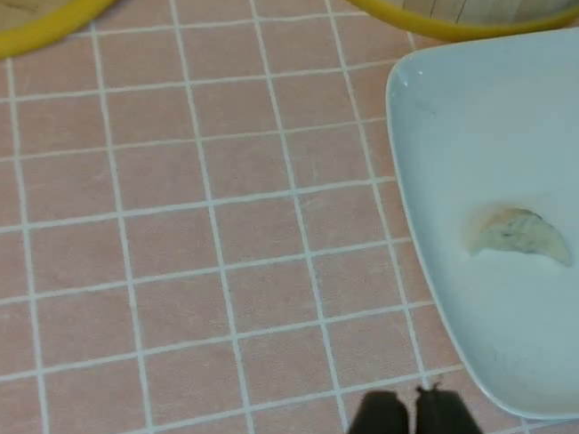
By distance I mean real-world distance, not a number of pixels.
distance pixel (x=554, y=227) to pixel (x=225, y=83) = 21.2 cm
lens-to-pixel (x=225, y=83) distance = 48.9 cm
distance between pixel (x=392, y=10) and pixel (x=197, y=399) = 26.3 cm
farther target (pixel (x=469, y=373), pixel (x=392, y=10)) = Pixel (x=392, y=10)
